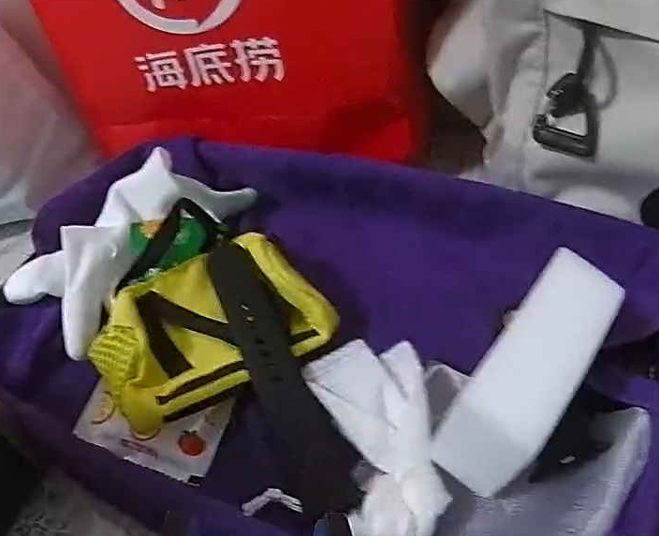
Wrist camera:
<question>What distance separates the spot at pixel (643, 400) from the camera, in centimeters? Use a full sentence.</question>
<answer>From the viewpoint of this photo, the spot at pixel (643, 400) is 19 centimeters away.</answer>
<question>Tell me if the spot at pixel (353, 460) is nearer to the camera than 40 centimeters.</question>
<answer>yes</answer>
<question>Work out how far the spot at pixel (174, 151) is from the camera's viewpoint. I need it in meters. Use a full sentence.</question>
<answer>The camera is separated from the spot at pixel (174, 151) by 0.36 meters.</answer>
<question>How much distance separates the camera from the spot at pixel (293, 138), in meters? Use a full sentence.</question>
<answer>The distance between the lens and the spot at pixel (293, 138) is 0.35 meters.</answer>
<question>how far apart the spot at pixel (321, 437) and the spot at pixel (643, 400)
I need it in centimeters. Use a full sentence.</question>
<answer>Between the spot at pixel (321, 437) and the spot at pixel (643, 400), the distance is 13 centimeters.</answer>
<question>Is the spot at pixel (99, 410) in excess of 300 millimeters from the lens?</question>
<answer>no</answer>
